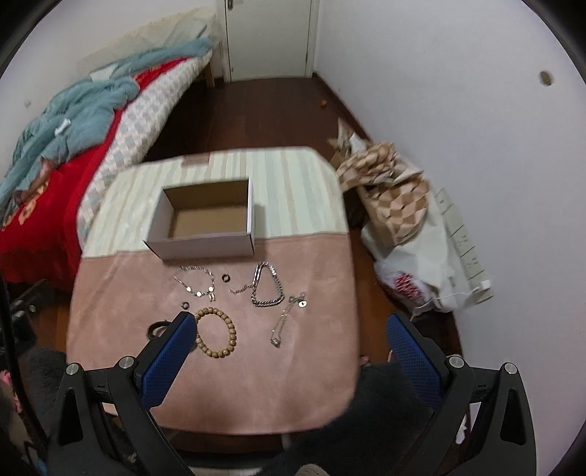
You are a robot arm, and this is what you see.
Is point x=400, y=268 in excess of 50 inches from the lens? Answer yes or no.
No.
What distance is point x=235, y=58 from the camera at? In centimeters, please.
159.1 centimeters.
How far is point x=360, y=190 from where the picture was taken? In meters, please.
0.750 meters.
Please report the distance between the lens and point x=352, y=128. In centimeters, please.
135.8 centimeters.
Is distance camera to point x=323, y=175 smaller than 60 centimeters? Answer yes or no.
Yes.
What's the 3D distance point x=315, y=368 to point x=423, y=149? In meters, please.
0.910 meters.
